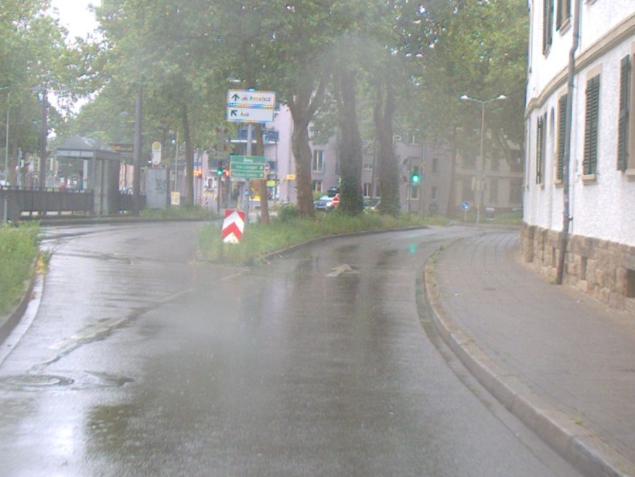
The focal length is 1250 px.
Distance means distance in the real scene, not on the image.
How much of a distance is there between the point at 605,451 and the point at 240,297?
2319cm

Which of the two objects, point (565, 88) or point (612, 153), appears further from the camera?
point (565, 88)

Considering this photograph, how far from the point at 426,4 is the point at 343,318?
21013 millimetres

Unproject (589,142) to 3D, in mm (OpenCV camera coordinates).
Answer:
(4615, -1563, 21341)

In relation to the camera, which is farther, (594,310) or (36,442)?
(594,310)

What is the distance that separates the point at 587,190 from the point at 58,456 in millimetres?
15649

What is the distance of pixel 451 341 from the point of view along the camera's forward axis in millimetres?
14408

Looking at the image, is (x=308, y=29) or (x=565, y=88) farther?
(x=308, y=29)

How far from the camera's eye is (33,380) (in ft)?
33.6

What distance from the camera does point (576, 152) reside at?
909 inches

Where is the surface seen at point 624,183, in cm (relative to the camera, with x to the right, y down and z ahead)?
(443, -76, 1820)

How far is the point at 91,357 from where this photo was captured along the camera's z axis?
1170 centimetres

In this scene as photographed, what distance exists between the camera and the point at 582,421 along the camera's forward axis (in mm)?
8213

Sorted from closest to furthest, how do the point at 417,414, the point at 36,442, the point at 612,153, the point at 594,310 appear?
the point at 36,442, the point at 417,414, the point at 594,310, the point at 612,153

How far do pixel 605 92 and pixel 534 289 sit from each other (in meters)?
3.28

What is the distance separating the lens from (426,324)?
16.4 m

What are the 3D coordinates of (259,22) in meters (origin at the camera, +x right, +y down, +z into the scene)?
(-1.65, -5.86, 35.30)

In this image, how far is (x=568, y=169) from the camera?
22.8 metres

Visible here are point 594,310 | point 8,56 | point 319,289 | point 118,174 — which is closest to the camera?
point 594,310

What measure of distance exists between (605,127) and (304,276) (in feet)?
55.1

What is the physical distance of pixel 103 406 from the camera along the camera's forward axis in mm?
8986

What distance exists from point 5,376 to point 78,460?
3.28 meters

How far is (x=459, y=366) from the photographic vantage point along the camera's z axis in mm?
11949
